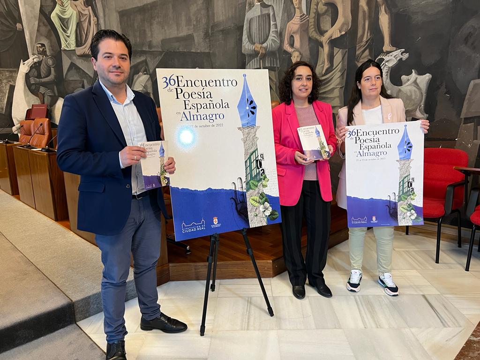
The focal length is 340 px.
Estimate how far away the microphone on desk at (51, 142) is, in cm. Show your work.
Edge pixels: (57, 134), (41, 151)
Real size ~ 25.7 cm
Size in pixels = sqrt((57 - 41)**2 + (151 - 134)**2) = 23 px
Distance = focal length * real size / size in pixels = 340 * 25.7 / 23 = 379.9 cm
